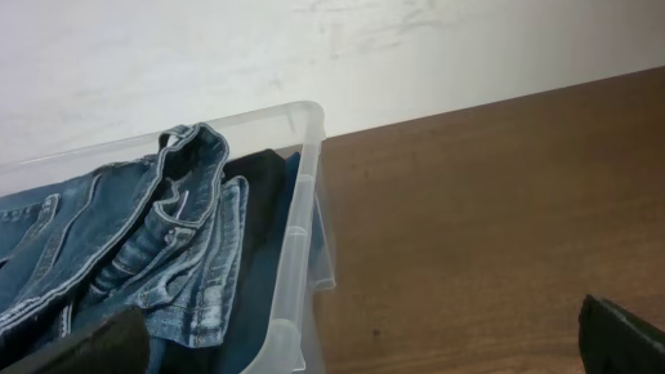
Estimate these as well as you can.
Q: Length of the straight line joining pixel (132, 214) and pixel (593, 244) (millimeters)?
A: ~343 mm
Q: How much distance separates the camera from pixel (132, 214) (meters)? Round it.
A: 0.25 m or so.
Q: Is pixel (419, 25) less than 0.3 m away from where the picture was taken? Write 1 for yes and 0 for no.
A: 0
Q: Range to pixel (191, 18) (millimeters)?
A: 549 mm.
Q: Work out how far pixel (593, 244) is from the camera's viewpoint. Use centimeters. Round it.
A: 33 cm, roughly.
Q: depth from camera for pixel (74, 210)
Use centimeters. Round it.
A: I'd estimate 30 cm.
